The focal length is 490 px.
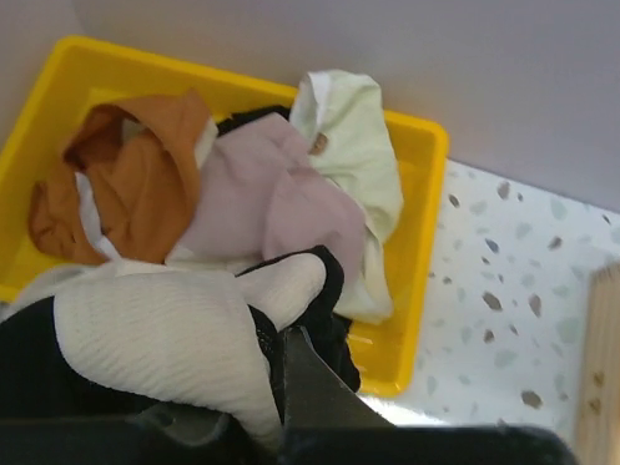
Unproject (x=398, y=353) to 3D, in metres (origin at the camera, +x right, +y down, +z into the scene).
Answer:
(0.070, 0.095, 0.383)

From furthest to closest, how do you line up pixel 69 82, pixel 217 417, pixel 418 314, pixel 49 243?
pixel 69 82 > pixel 49 243 > pixel 418 314 > pixel 217 417

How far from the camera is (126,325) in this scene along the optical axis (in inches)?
3.22

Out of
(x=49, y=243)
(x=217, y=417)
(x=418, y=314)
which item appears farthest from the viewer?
(x=49, y=243)

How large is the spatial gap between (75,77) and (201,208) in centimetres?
19.5

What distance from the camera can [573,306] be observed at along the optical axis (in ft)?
1.534

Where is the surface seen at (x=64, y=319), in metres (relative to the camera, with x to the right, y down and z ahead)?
(-0.042, 0.015, 0.082)

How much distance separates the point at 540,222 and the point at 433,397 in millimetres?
209

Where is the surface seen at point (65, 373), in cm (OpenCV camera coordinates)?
(-4.2, 2.4, 8.1)

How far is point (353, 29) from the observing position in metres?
0.392

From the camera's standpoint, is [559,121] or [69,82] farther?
[69,82]

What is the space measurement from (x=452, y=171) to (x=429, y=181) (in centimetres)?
8.7

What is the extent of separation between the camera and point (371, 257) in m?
0.435

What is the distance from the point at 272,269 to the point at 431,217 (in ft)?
1.011

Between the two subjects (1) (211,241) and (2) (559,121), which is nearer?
(1) (211,241)

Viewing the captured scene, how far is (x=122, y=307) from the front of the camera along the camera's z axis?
0.276 feet

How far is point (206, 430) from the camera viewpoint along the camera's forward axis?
0.218ft

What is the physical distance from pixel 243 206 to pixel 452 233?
22.1cm

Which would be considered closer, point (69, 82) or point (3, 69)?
point (3, 69)

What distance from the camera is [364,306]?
389 mm

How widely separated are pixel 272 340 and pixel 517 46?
33.6 centimetres

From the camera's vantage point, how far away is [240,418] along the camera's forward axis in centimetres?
7.5

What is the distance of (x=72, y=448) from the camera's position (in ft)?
0.106
